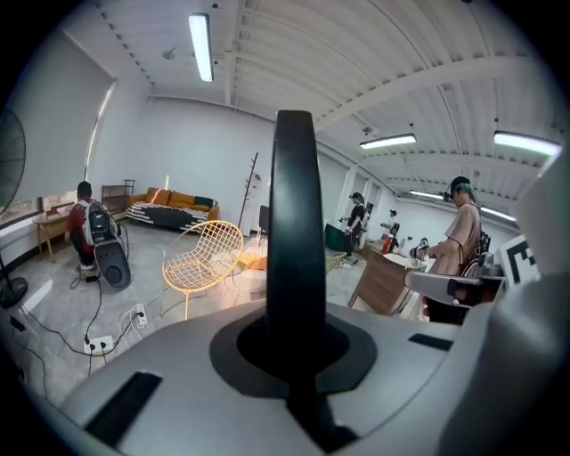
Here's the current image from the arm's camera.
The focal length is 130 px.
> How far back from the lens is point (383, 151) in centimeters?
266 cm.
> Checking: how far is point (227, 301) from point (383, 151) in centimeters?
421 cm.
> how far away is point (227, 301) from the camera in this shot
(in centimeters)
109 cm.
